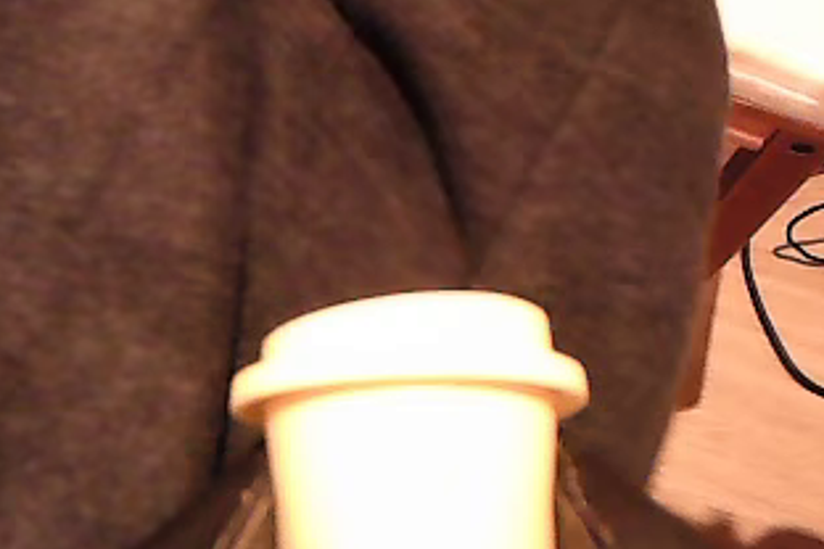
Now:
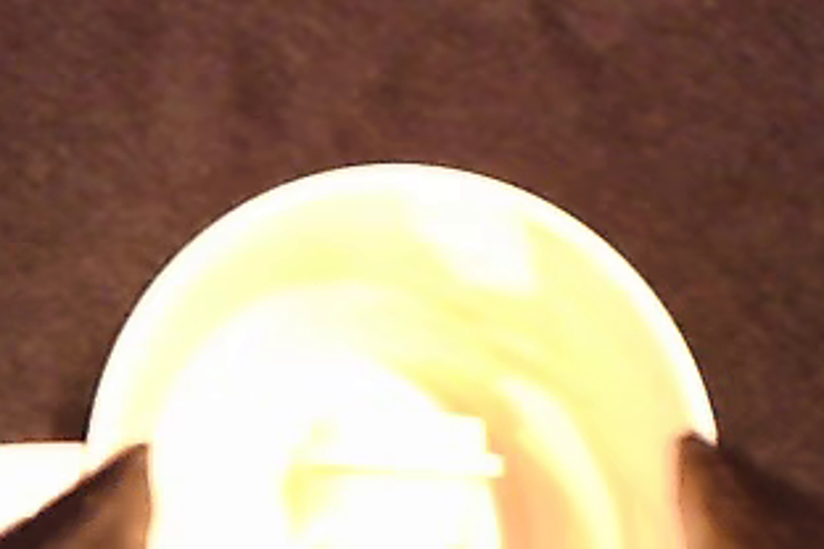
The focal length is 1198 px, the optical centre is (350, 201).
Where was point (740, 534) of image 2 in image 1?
on the gripper
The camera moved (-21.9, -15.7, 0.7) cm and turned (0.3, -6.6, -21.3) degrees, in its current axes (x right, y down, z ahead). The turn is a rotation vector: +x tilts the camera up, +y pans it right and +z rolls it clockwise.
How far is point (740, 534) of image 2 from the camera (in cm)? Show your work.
Match in image 1: it moves with the camera, so can't triangulate
Depth: about 11.1 cm
